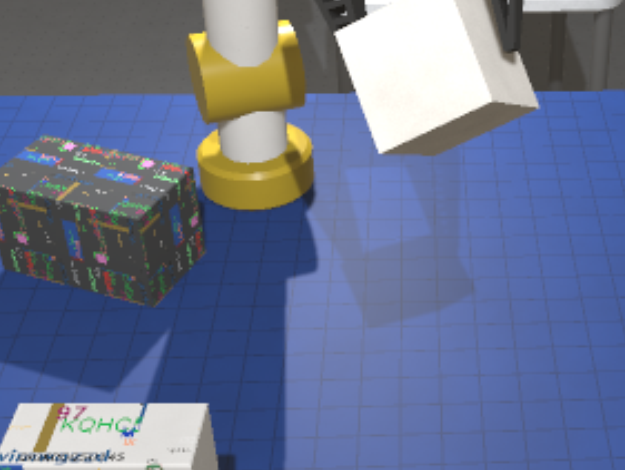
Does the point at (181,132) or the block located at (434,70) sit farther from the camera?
the point at (181,132)
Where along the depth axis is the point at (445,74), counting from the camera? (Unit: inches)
approx. 17.3 inches
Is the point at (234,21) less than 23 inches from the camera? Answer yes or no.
no
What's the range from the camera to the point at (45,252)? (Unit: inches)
approx. 34.4 inches
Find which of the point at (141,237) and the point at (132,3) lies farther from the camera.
the point at (132,3)
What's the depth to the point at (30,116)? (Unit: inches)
approx. 42.7 inches
